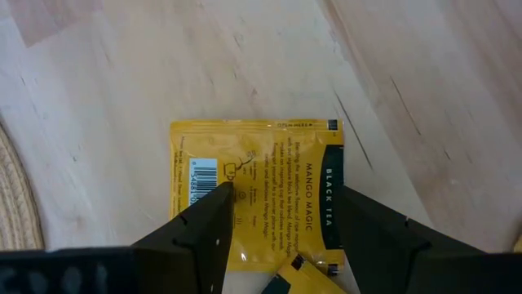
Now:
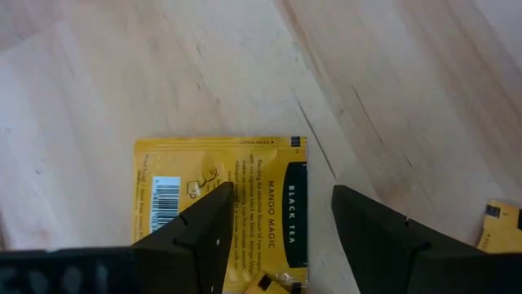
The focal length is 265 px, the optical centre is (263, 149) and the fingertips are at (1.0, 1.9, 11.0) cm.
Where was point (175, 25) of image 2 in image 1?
[213, 16]
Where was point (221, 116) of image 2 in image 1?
[257, 105]
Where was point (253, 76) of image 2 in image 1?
[290, 65]
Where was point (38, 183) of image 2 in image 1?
[75, 170]
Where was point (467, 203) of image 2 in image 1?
[509, 199]
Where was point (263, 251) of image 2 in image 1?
[300, 232]
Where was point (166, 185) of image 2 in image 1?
[204, 167]
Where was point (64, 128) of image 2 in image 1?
[99, 115]
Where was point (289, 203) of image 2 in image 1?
[326, 186]
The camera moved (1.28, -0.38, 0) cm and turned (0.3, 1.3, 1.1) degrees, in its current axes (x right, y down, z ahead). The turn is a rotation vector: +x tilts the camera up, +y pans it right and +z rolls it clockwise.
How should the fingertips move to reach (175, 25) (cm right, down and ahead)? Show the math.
Same point in image 1: (213, 16)
Lens distortion: small
Without the rotation = (213, 16) rotated by (-0.3, -1.3, -1.1) degrees = (204, 18)
Parallax in x = 204 - 175 = 29 px
Pixels from centre = 204 - 263 = -59 px
Depth = (focal length * move right - pixels from centre * move ahead) / parallax = (265 * 1.28 - (-59) * 0) / 29 = (339.2 - 0) / 29 = 339.2 / 29 = 11.7 cm
Right of the camera = (x - centre x) * depth / focal length = (175 - 263) * 11.7 / 265 = -3.9 cm
Down from the camera = (y - centre y) * depth / focal length = (25 - 149) * 11.7 / 265 = -5.5 cm
Offset = (right, down, depth) - fingertips = (-3.9, -5.5, 11.7) - (1.0, 1.9, 11.0) = (-4.9, -7.4, 0.7) cm
Between the fingers? no
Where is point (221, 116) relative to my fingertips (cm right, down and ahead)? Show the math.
Same point in image 1: (257, 105)
Lens distortion: small
Without the rotation = (257, 105) rotated by (-0.3, -1.3, -1.1) degrees = (250, 107)
Parallax in x = 250 - 221 = 29 px
Pixels from centre = 250 - 263 = -13 px
Depth = (focal length * move right - pixels from centre * move ahead) / parallax = (265 * 1.28 - (-13) * 0) / 29 = (339.2 - 0) / 29 = 339.2 / 29 = 11.7 cm
Right of the camera = (x - centre x) * depth / focal length = (221 - 263) * 11.7 / 265 = -1.9 cm
Down from the camera = (y - centre y) * depth / focal length = (116 - 149) * 11.7 / 265 = -1.5 cm
Offset = (right, down, depth) - fingertips = (-1.9, -1.5, 11.7) - (1.0, 1.9, 11.0) = (-2.9, -3.4, 0.7) cm
Between the fingers? no
